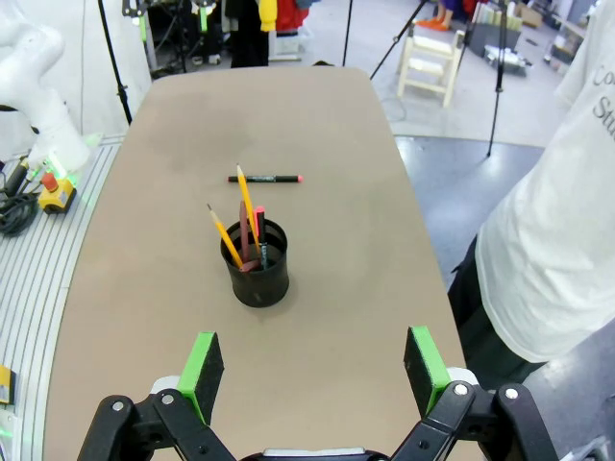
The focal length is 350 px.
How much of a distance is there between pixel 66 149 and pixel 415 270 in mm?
901

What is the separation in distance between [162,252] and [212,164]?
0.210 metres

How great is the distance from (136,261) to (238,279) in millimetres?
206

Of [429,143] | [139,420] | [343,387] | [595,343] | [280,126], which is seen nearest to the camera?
[139,420]

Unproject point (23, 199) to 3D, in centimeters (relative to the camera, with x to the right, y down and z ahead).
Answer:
(-77.5, -11.5, 72.5)

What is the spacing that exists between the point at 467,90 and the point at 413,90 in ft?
1.938

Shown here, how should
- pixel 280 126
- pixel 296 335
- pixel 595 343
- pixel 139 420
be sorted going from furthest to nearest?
1. pixel 595 343
2. pixel 280 126
3. pixel 296 335
4. pixel 139 420

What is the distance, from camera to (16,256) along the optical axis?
0.656 m

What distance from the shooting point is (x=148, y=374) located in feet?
1.357

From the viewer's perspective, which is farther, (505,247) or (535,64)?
(535,64)

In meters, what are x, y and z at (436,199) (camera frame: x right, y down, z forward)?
(0.758, -0.243, 1.918)

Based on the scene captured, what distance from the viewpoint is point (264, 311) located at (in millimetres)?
477

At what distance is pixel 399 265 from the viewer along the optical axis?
1.728 feet

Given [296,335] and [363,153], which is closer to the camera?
[296,335]

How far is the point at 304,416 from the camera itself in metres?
0.393

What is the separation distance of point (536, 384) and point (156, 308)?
5.254 feet

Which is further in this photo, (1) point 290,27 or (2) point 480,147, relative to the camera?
(2) point 480,147

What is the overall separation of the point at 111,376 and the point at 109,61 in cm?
105.1

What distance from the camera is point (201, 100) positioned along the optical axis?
786 mm

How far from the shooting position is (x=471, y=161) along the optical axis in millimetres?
2150

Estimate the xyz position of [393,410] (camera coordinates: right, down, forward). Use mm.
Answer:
(111, 215, 397)

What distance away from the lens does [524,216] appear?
498 millimetres

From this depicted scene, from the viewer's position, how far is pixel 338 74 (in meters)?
0.877
